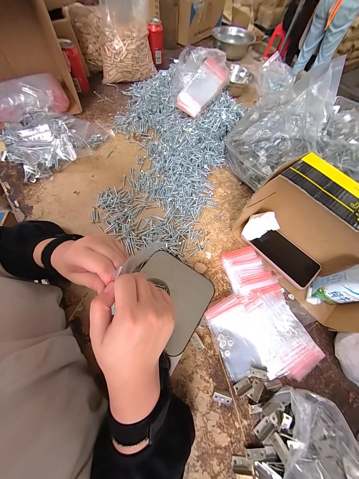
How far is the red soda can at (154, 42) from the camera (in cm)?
63.1
